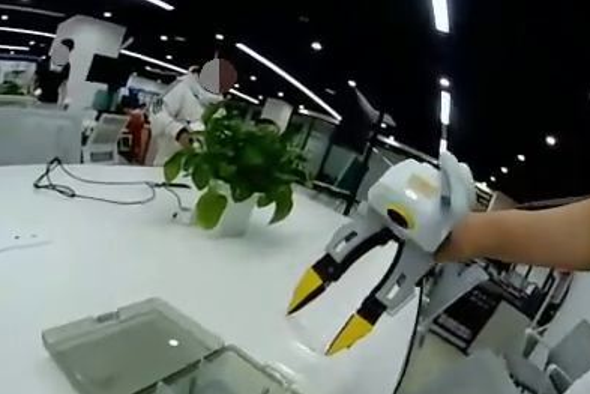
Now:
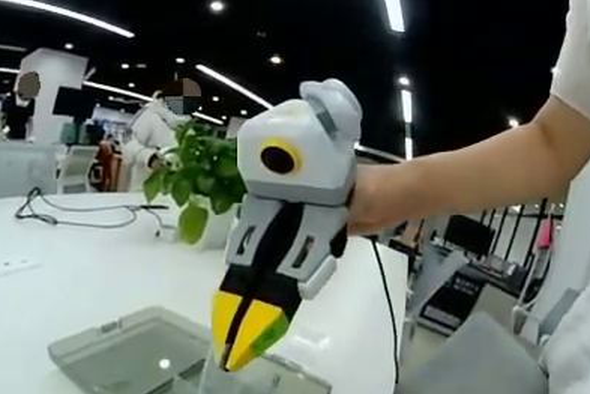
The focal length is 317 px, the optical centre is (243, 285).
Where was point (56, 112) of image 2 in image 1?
[89, 78]
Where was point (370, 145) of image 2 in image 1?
[406, 143]
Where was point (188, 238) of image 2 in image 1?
[204, 223]
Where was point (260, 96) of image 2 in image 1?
[298, 80]
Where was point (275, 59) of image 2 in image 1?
[316, 45]
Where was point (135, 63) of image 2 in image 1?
[174, 36]
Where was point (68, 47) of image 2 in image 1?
[106, 15]
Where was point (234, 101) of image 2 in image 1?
[272, 82]
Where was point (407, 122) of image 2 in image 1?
[444, 124]
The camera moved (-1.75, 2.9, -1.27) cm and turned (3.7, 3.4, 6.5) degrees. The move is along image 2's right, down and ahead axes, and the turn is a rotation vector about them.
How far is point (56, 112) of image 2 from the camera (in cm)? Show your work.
In image 1: (89, 78)
Lens distortion: too large to triangulate
Depth: about 285.1 cm
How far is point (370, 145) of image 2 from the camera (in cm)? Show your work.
In image 1: (406, 143)
Lens distortion: too large to triangulate
Depth: about 474.7 cm
